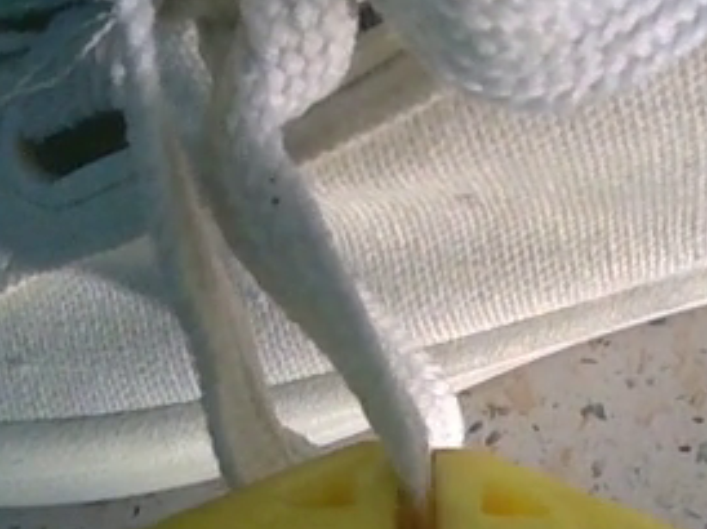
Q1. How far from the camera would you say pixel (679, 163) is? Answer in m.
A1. 0.089 metres

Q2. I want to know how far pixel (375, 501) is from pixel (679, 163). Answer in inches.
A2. 1.6 inches

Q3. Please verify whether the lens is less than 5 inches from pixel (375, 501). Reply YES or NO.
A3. YES

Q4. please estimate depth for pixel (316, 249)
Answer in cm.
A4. 8.1 centimetres

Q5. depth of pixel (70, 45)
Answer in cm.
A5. 9.8 centimetres

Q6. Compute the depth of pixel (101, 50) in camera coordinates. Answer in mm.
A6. 96 millimetres

